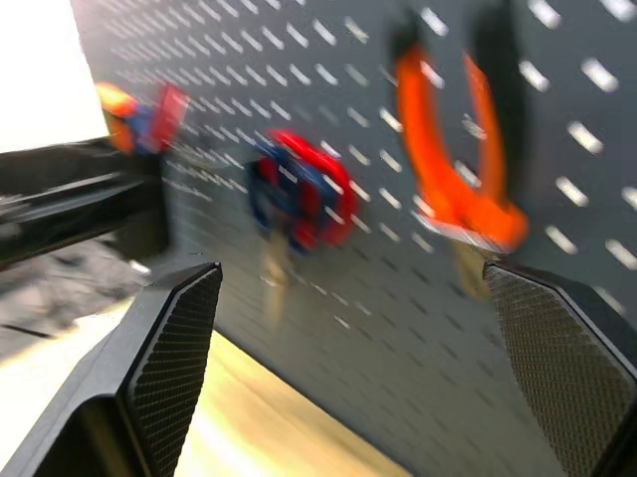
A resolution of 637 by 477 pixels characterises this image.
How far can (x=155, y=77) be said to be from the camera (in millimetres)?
332

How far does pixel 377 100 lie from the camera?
196 mm

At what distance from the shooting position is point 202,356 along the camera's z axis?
0.290 ft

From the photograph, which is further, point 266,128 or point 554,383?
point 266,128

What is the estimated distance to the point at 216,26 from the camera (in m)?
0.259

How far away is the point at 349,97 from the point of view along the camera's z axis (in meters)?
0.208

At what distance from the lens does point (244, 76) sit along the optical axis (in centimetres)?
25.8

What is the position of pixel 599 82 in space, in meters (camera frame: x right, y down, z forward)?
(0.100, -0.054, 0.135)

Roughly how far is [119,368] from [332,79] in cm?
18.8

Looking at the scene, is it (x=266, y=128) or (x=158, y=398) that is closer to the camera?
(x=158, y=398)

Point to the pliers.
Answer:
(428, 149)

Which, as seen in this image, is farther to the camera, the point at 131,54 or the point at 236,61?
the point at 131,54

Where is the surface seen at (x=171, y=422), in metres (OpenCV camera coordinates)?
(-0.026, 0.034, 0.071)

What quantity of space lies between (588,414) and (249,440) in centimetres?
33.9

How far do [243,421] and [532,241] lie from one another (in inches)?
12.23

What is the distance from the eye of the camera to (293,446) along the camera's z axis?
34.1cm

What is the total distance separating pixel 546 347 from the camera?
77 mm

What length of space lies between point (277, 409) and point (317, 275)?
170 mm
